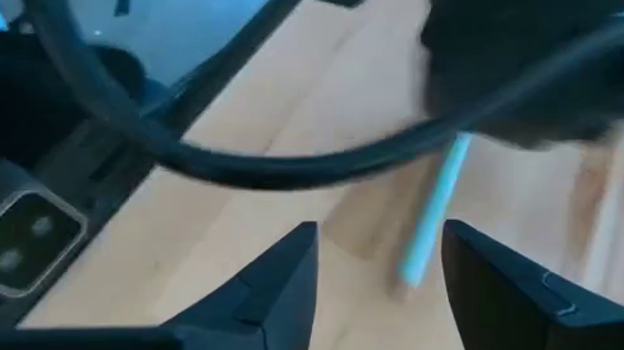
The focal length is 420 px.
Query: Order the surface at (414, 317) and the surface at (184, 104) by distance to the camera: which is closest? Format: JSON
Result: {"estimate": "surface at (414, 317)"}
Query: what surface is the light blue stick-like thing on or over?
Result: It's on or just above a light wooden surface.
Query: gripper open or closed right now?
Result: The gripper is open, with a clear gap between its two fingers.
Query: Depth estimate for the teal pen at pixel (432, 216), please. (Unit: inches) Format: JSON
Result: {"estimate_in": 8.3}
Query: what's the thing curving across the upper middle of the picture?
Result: a thick black cable
